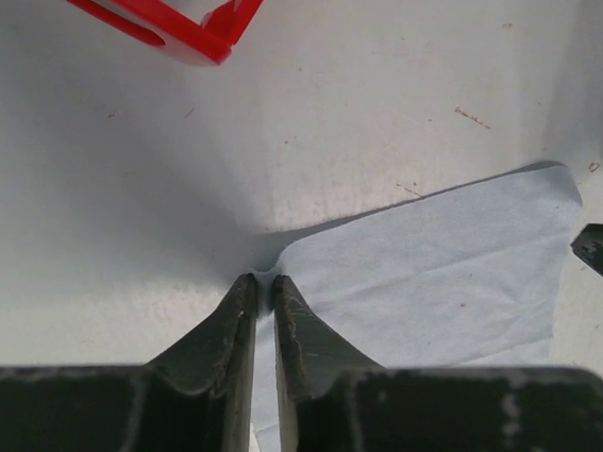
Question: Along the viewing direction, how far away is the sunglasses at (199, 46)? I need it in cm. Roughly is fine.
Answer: 7

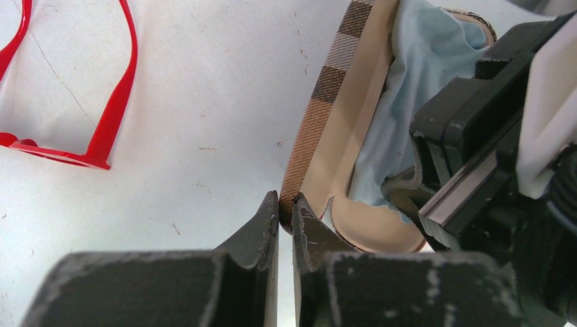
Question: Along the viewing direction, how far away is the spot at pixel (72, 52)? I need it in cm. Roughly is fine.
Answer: 26

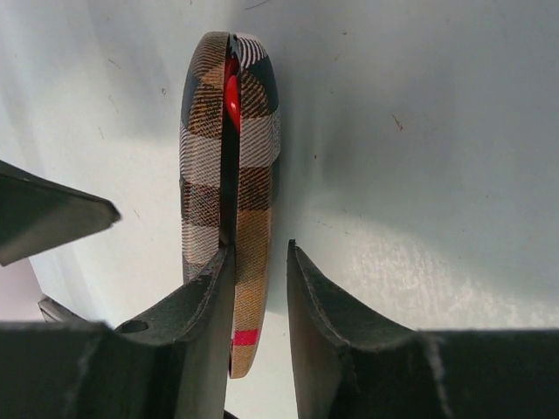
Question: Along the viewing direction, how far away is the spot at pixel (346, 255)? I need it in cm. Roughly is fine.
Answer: 17

